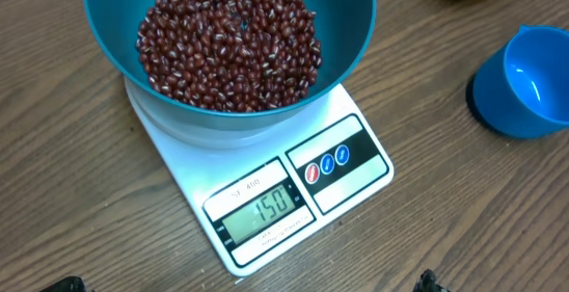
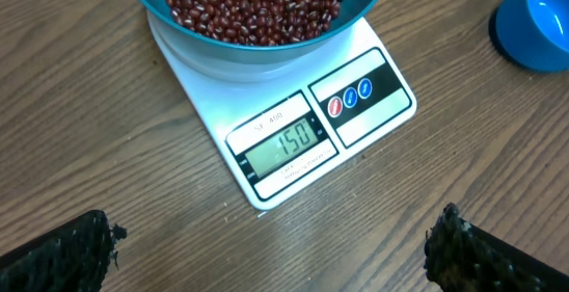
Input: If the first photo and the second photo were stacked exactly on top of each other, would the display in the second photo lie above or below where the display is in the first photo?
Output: above
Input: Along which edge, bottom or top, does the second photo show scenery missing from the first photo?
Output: bottom
